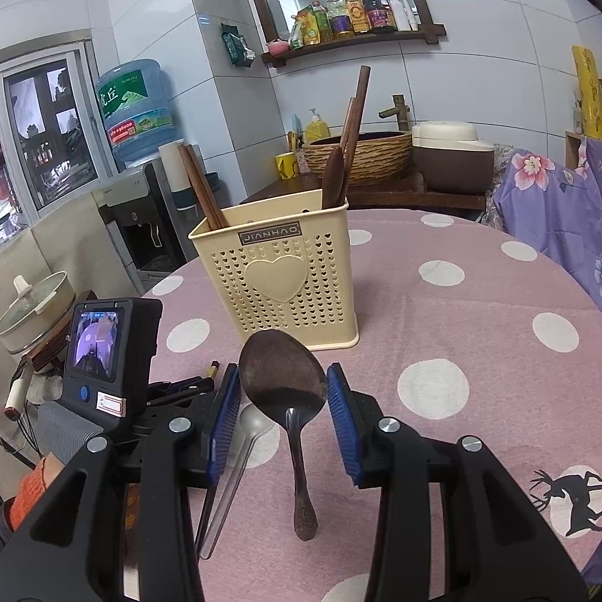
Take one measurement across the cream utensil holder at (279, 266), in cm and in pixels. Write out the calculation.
Real span ~ 13.0 cm
Edges: (211, 279), (350, 267)
Apparent span = sqrt((350 - 211)**2 + (279 - 267)**2) = 140 px
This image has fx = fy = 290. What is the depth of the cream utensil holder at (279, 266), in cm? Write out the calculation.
Depth = focal length * real span / apparent span = 290 * 13.0 / 140 = 26.9 cm
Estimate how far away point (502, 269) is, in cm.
33.3
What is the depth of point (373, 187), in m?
0.758
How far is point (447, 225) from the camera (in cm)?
47.7
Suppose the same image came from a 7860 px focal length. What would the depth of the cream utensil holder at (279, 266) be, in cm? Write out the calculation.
Depth = focal length * real span / apparent span = 7860 * 13.0 / 140 = 729.9 cm
